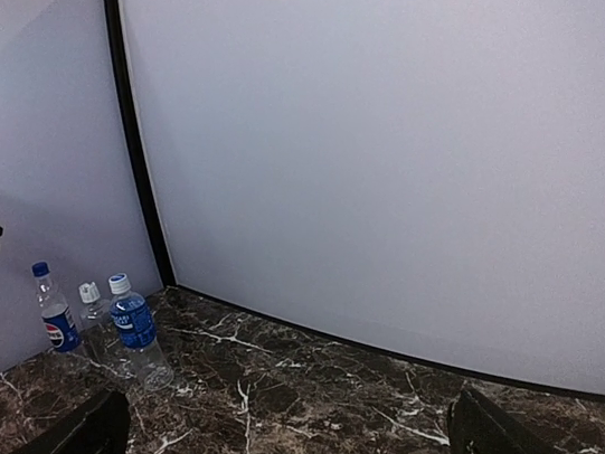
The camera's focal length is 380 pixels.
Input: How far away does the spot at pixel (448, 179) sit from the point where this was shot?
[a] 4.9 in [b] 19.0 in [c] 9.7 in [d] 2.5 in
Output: b
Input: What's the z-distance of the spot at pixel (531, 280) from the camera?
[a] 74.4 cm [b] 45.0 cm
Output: b
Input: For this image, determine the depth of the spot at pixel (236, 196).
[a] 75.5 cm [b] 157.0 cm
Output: a
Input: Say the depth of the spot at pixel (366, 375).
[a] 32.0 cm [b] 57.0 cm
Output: b
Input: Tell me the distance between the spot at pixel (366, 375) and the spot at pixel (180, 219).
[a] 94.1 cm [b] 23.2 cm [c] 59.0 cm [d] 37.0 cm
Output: c
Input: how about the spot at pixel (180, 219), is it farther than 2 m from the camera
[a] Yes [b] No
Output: b
